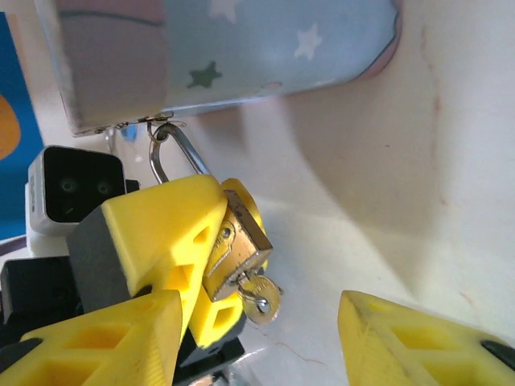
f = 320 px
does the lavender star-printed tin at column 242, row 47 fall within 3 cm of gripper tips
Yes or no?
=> no
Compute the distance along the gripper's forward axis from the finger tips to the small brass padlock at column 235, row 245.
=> 1.3 cm
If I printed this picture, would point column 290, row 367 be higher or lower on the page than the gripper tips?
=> lower
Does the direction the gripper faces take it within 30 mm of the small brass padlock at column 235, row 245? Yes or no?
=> yes
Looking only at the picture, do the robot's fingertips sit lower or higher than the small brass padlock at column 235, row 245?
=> lower
